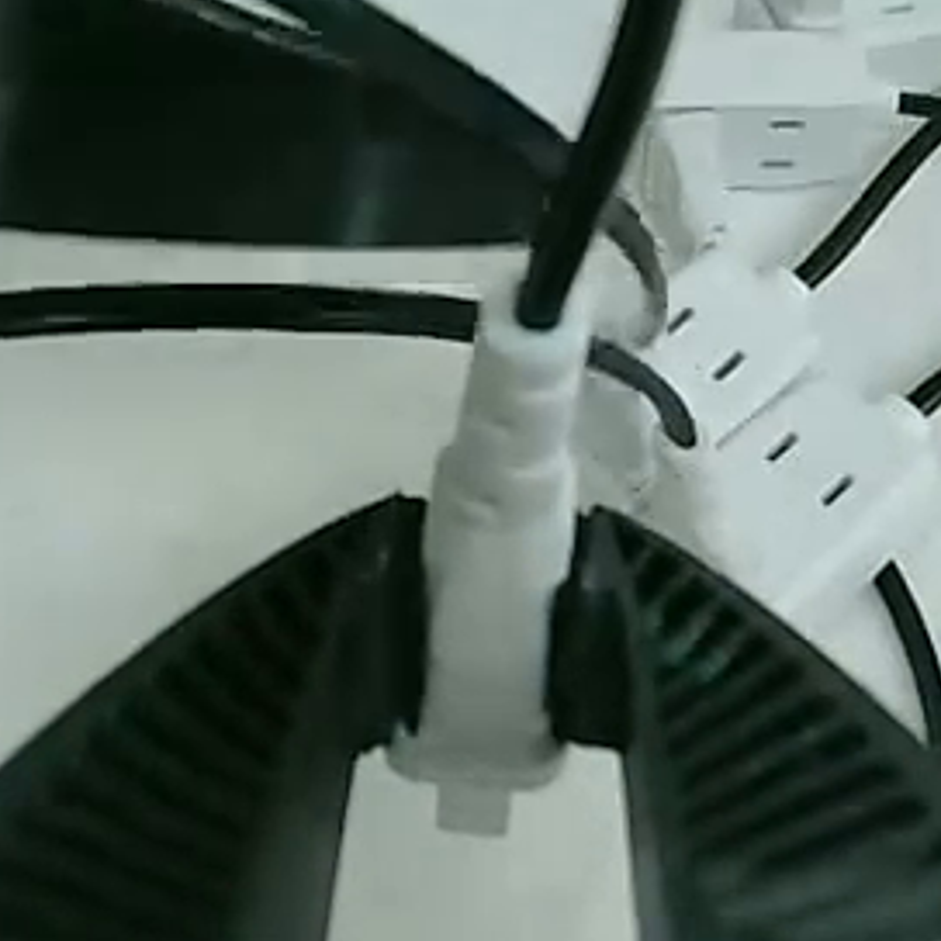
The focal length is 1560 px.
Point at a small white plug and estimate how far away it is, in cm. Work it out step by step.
Location: (503, 489)
Endpoints: (422, 541), (569, 563)
Apparent span = √((569 - 422)² + (563 - 541)²) = 149 px
Physical span ≈ 1.2 cm
Depth = focal length · physical span / apparent span = 1560 · 1.2 / 149 = 12.6 cm
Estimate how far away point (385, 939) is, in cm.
22.4
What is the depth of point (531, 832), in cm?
23.5
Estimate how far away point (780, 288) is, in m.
0.28
